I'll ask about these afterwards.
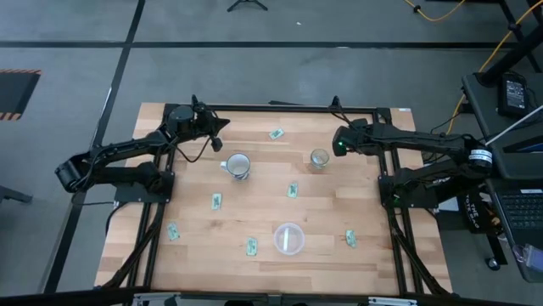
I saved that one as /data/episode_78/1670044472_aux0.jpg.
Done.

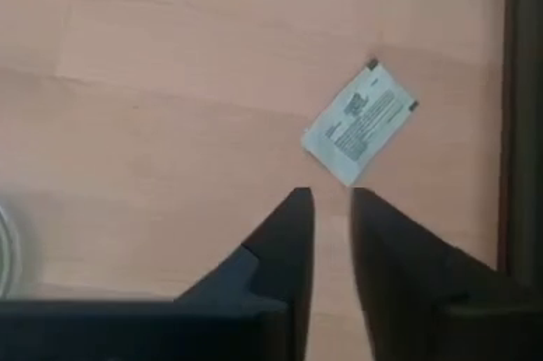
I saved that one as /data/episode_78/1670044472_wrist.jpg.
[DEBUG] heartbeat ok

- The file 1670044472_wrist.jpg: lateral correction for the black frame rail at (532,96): 126 millimeters to the right
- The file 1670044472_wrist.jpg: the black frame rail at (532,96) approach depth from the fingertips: 144 millimeters
